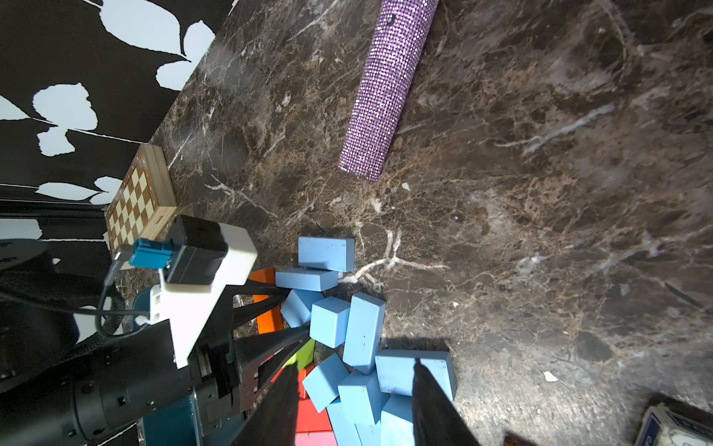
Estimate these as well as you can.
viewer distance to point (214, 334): 186 mm
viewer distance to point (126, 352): 170 mm
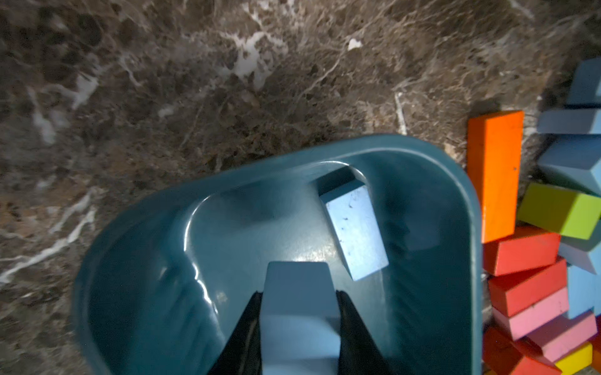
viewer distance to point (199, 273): 147 mm
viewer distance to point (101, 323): 84 mm
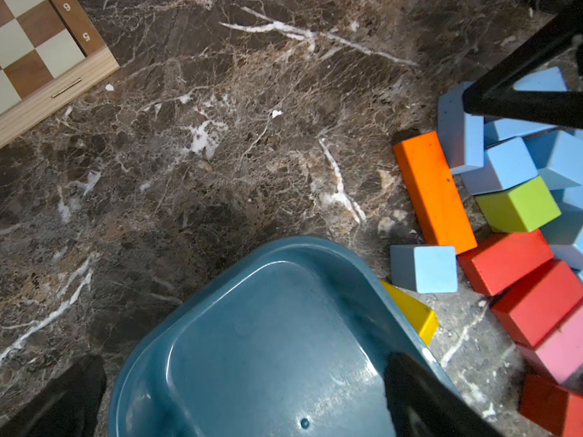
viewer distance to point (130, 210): 204 mm
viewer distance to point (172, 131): 214 mm
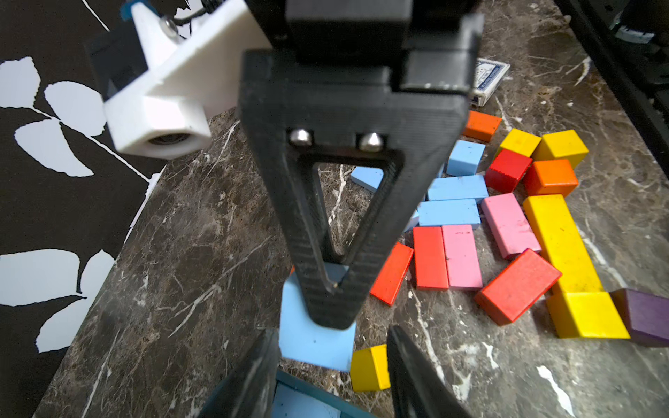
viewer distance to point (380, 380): 195 mm
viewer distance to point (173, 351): 286 mm
